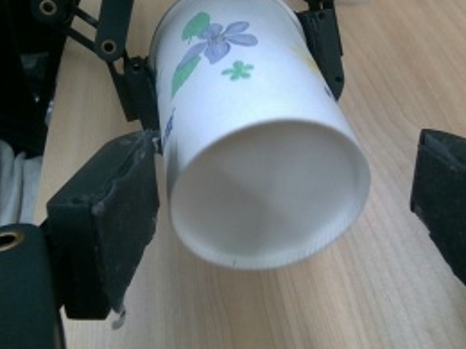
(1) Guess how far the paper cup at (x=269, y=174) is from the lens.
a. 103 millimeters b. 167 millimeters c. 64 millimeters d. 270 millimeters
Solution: a
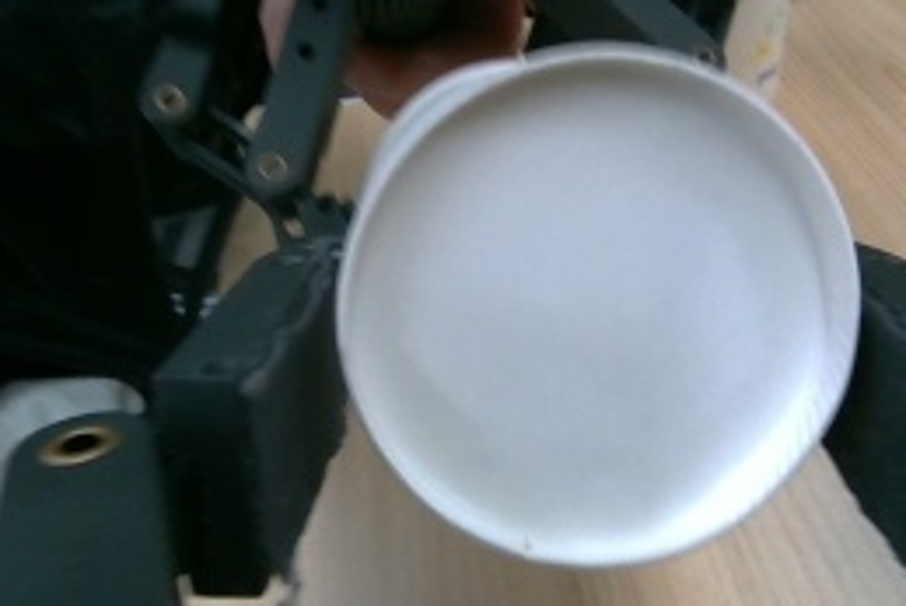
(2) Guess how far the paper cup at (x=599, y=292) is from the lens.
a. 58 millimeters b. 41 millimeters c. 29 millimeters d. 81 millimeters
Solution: d
